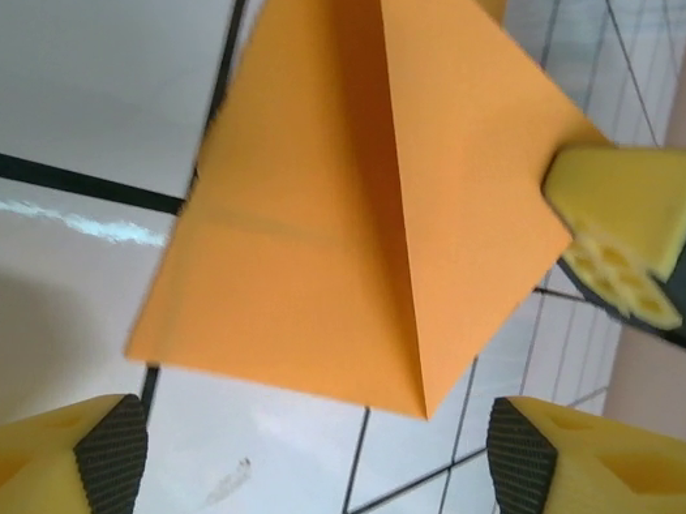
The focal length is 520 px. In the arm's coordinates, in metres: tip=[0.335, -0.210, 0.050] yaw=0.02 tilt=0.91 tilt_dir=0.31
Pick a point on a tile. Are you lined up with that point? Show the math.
Tile: pixel (249, 462)
Going straight down, the gripper lands at: (175, 351)
Offset right in the image ≈ 0.022 m
Offset up in the image ≈ -0.043 m
Image right, in the arm's axes = (cos(yaw), sin(yaw)) = (cos(0.02), sin(0.02)) = (1.000, 0.020)
Image up, in the arm's axes = (-sin(yaw), cos(yaw)) = (-0.020, 1.000)
Move = offset right · image right + offset up · image up = 0.022 · (1.000, 0.020) + (-0.043) · (-0.020, 1.000) = (0.023, -0.043) m
Goal = tip + move = (0.335, -0.210) + (0.023, -0.043) = (0.358, -0.253) m
Distance to move = √(0.023² + (-0.043)²) = 0.049 m
Lined up (within 0.02 m)? 0.049 ≥ 0.02, so no
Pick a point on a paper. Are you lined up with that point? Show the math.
Paper: pixel (365, 228)
Going straight down, the gripper lands at: (175, 351)
Offset right in the image ≈ 0.065 m
Offset up in the image ≈ 0.019 m
Image right, in the arm's axes = (cos(yaw), sin(yaw)) = (cos(0.02), sin(0.02)) = (1.000, 0.020)
Image up, in the arm's axes = (-sin(yaw), cos(yaw)) = (-0.020, 1.000)
Move = offset right · image right + offset up · image up = 0.065 · (1.000, 0.020) + 0.019 · (-0.020, 1.000) = (0.065, 0.020) m
Goal = tip + move = (0.335, -0.210) + (0.065, 0.020) = (0.400, -0.190) m
Distance to move = √(0.065² + 0.020²) = 0.068 m
Lined up (within 0.02 m)? 0.068 ≥ 0.02, so no
